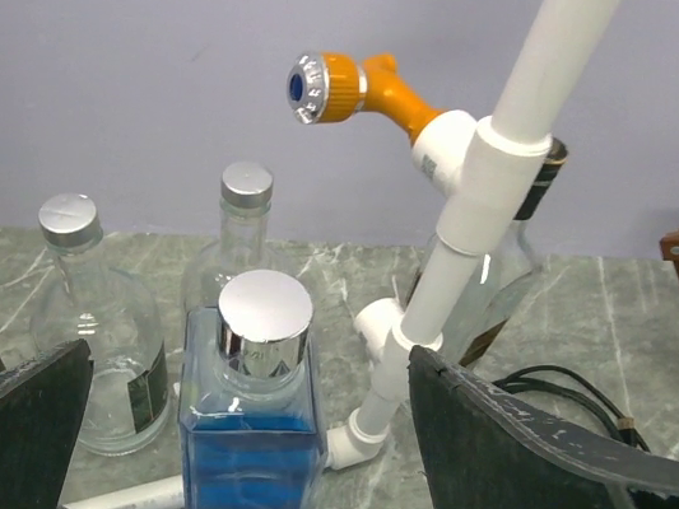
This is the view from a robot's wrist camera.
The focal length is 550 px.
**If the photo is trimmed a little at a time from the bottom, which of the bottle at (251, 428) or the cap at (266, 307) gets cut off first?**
The bottle

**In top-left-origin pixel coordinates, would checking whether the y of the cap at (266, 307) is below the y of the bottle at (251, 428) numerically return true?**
Yes

